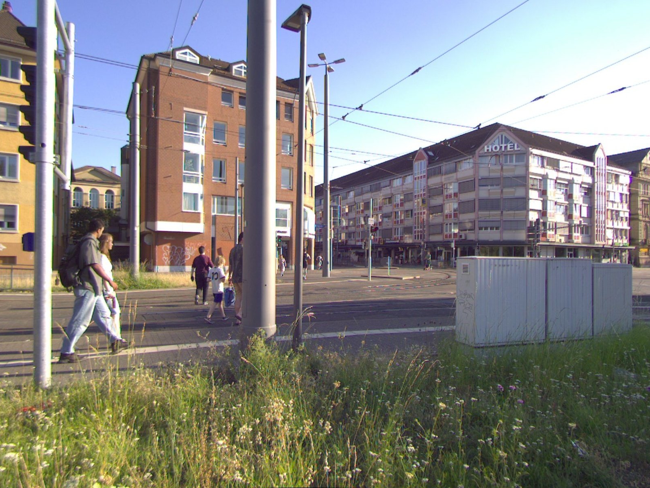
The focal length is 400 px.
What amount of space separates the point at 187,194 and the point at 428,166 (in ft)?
151

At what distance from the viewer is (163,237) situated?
33.1 metres

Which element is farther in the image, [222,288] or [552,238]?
[552,238]

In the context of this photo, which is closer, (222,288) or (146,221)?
(222,288)

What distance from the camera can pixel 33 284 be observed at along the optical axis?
13.3 feet

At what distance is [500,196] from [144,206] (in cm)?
4762

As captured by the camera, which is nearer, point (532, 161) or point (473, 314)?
point (473, 314)

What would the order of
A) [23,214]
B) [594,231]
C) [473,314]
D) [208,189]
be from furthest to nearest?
1. [594,231]
2. [208,189]
3. [23,214]
4. [473,314]

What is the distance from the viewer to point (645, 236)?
7714 centimetres

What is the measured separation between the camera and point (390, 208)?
7765 centimetres

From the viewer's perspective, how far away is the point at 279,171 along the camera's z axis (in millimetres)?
42558

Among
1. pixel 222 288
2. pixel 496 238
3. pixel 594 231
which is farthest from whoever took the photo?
pixel 594 231

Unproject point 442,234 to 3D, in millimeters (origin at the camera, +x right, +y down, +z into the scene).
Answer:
(18668, -1453, 64658)

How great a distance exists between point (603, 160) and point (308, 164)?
187 feet

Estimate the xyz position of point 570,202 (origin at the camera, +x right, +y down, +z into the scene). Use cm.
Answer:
(3813, -622, 6368)

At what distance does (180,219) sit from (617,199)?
74386 millimetres

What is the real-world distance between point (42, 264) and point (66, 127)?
219cm

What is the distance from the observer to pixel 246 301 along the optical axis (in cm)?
434

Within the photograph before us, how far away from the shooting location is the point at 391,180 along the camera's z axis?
77314mm

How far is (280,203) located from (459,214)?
112ft

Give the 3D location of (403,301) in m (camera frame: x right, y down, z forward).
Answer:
(2.31, 1.62, 11.91)

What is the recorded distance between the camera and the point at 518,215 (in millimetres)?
57388

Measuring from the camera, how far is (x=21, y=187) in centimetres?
2678
